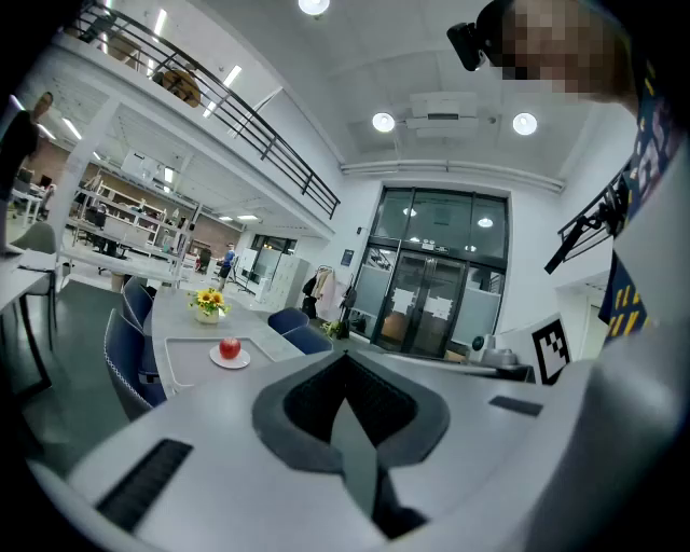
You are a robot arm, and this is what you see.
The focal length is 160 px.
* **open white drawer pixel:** Open white drawer not visible
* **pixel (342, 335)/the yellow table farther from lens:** Not found
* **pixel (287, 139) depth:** 10 ft
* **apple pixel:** (228, 348)
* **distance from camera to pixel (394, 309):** 13 ft
